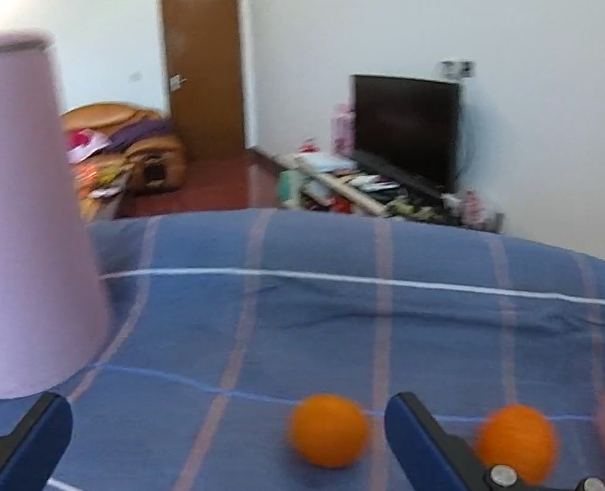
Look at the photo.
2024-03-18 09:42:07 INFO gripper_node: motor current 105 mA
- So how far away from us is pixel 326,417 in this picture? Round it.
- About 6 in
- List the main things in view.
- In view are two round orange objects on a blue checked cloth, a tall pink object, gripper fingers, a television on a cluttered stand, a tan leather sofa and a brown door.
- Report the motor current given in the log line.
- 105 mA
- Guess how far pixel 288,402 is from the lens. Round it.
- About 8 in
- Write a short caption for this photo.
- Gripper over a cloth in a living room
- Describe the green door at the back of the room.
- The door at the back is brown, not green.
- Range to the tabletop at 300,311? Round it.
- About 10 in
